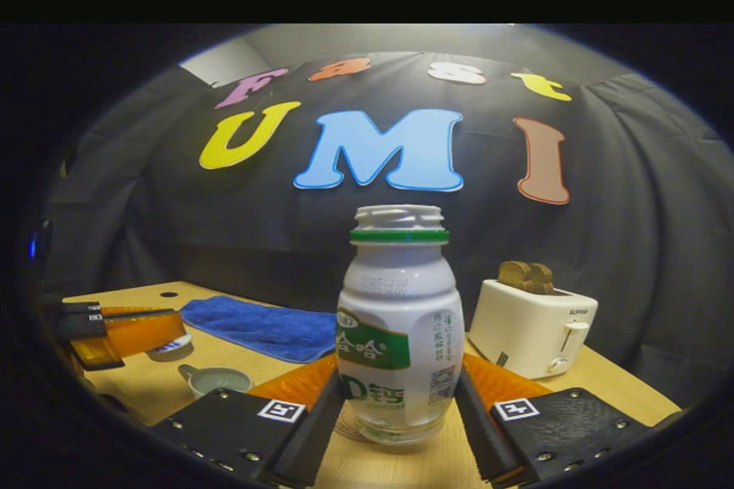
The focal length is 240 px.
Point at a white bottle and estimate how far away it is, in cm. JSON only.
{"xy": [401, 326], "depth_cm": 8.7}
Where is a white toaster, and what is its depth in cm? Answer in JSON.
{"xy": [527, 331], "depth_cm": 26.1}
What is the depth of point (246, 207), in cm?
48.4
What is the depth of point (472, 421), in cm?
7.7
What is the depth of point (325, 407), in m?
0.085
